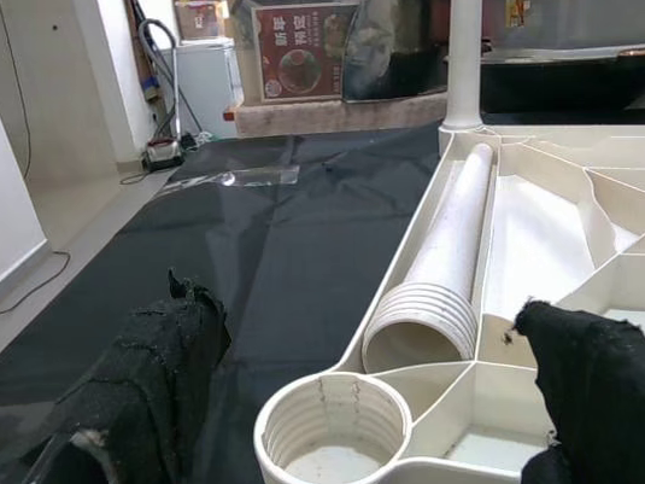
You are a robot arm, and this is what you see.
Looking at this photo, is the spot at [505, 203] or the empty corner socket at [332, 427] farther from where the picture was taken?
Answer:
The spot at [505, 203].
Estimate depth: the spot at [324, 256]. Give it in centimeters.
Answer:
37.5 cm.
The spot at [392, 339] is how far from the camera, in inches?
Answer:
8.6 in.
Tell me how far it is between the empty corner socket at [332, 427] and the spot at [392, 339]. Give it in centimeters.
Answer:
5.0 cm.
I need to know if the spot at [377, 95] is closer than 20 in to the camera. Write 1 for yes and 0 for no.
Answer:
0
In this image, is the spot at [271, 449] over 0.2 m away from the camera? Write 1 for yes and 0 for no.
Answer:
0
